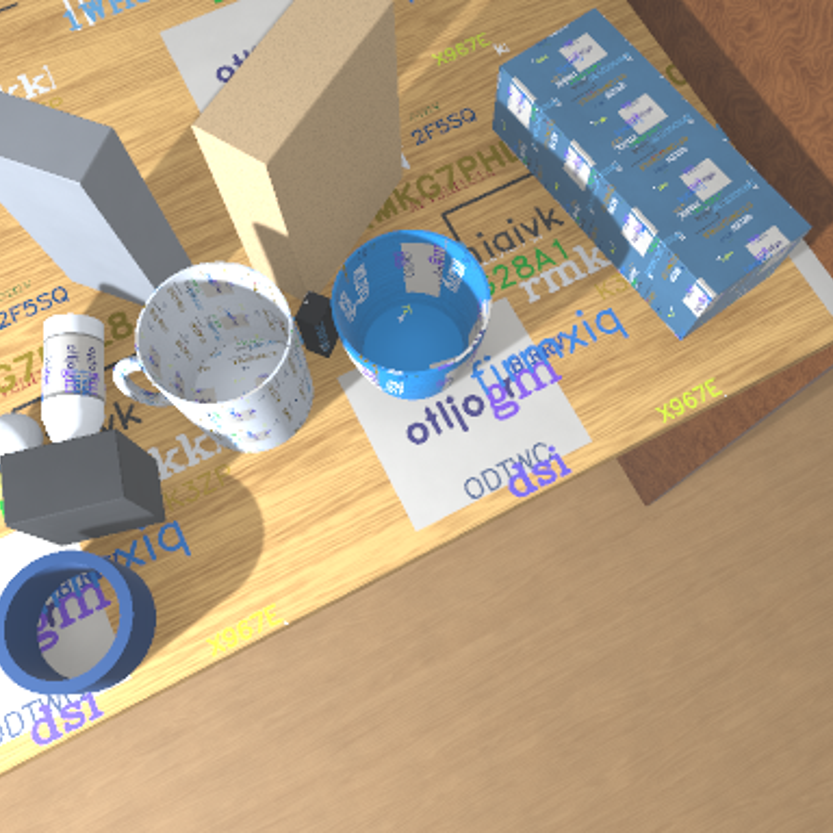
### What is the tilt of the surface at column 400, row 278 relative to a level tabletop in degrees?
80 degrees

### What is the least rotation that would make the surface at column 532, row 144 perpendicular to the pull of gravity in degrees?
90 degrees

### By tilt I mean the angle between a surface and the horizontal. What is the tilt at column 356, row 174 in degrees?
90 degrees

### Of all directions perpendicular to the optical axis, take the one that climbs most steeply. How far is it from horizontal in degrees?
18 degrees

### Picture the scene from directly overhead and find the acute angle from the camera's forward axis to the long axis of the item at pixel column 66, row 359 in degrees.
4 degrees

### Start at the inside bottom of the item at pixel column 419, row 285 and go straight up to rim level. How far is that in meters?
0.089 m

